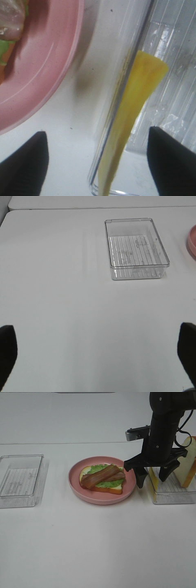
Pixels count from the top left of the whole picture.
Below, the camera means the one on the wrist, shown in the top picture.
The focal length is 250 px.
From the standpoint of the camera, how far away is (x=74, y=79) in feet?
0.62

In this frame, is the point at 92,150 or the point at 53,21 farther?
the point at 92,150

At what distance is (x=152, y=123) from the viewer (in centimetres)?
20.7

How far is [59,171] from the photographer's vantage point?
0.21 metres

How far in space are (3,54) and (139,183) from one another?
0.501 ft

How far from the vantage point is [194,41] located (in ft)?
0.61

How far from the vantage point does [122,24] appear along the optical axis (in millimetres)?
186

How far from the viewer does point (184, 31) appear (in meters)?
0.19

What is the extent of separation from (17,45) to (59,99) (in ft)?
0.17

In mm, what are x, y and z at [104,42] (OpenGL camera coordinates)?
(5, 42, -187)

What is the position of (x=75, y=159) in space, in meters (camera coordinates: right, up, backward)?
(-0.019, -0.052, -0.207)

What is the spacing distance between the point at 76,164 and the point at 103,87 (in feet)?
0.23

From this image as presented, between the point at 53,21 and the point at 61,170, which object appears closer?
the point at 53,21

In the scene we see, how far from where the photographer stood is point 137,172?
0.700 ft

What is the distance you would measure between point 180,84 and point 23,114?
0.400 ft

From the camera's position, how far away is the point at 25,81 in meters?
0.19

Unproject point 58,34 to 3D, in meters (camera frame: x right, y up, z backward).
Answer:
(-0.028, 0.046, -0.175)

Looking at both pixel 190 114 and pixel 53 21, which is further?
pixel 190 114

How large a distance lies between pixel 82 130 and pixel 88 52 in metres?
0.06

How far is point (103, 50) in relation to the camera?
0.617 feet
